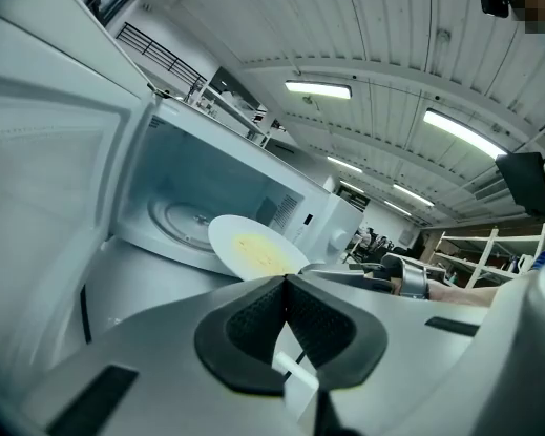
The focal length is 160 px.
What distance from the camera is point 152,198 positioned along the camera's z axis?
12.76 inches

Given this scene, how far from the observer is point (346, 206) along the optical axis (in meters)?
0.279

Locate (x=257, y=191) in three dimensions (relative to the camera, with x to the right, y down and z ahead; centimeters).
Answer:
(-5.0, -8.8, 52.8)

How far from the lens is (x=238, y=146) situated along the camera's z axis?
217 millimetres

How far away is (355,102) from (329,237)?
3052mm

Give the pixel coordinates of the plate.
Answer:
(255, 248)

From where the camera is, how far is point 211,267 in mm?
285

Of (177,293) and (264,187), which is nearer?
(177,293)

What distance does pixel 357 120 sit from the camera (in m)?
2.601

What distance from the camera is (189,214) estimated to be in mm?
377

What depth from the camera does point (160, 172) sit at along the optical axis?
36.7cm

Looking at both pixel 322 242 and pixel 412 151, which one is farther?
pixel 412 151

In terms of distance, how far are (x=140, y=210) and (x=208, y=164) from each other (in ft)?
0.822

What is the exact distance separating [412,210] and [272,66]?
485.6cm

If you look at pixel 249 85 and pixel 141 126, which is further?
pixel 249 85

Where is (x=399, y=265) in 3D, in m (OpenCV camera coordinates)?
(0.148, 0.060, 0.154)

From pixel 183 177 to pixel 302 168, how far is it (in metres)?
4.229

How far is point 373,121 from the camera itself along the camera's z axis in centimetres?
233.1
